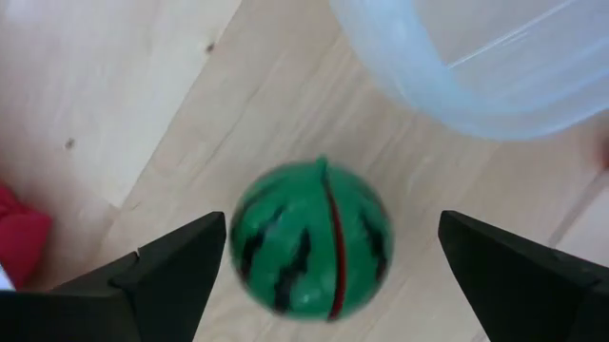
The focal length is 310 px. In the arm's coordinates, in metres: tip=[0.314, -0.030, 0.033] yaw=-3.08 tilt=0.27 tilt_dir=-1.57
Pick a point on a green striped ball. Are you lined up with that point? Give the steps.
Green striped ball: at (311, 237)
Where the gripper would land: (335, 227)
Offset right in the image ≈ -0.008 m
Offset up in the image ≈ -0.002 m
Image right, in the arm's axes = (cos(yaw), sin(yaw)) = (cos(-3.08), sin(-3.08)) = (-0.998, -0.062)
Image up, in the arm's axes = (-sin(yaw), cos(yaw)) = (0.062, -0.998)
Move = offset right × image right + offset up × image up = -0.008 × (-0.998, -0.062) + (-0.002) × (0.062, -0.998) = (0.008, 0.002) m
Goal = tip + move = (0.314, -0.030) + (0.008, 0.002) = (0.322, -0.028) m
Distance to move = √(0.008² + 0.002²) = 0.008 m
Lined up (within 0.02 m)? 0.008 < 0.02, so yes
